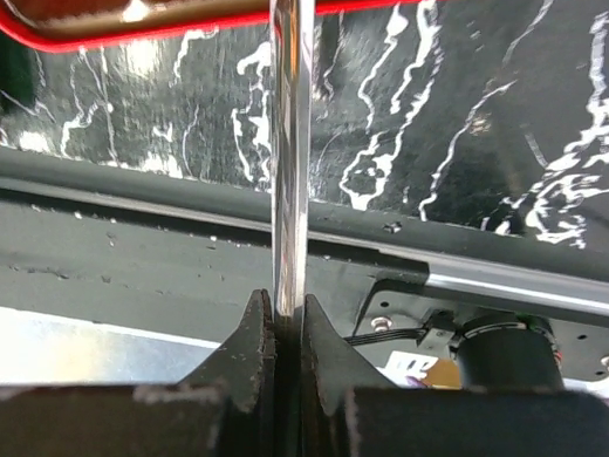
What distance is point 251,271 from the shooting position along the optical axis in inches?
12.04

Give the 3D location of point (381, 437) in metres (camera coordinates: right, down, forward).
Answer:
(0.006, 0.016, 0.034)

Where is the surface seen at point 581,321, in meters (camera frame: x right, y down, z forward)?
(0.189, 0.063, 0.312)

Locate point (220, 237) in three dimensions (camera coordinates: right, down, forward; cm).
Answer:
(-5.3, 0.6, 28.9)

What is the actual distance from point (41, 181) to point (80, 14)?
0.446 ft

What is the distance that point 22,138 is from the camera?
0.246 metres

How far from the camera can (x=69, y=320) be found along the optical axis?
1.189 ft

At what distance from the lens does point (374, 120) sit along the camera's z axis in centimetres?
22.4

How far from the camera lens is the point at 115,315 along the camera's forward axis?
35.1cm

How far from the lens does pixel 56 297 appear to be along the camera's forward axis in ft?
1.113

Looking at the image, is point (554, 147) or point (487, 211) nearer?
point (554, 147)

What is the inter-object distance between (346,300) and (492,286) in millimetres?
97

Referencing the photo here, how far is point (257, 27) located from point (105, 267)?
0.655ft

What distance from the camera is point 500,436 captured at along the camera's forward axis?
0.103ft

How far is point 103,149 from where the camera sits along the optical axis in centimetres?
24.8

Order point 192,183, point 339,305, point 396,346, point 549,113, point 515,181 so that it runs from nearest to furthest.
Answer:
point 549,113
point 515,181
point 192,183
point 339,305
point 396,346

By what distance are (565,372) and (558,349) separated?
1.24 inches

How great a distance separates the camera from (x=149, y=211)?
0.956ft

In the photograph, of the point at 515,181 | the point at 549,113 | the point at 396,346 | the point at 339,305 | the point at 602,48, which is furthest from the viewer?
the point at 396,346

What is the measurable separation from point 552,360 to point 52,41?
33.1 centimetres

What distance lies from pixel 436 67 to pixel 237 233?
15.3 cm

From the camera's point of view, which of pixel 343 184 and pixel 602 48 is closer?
pixel 602 48

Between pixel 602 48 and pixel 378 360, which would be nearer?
pixel 602 48
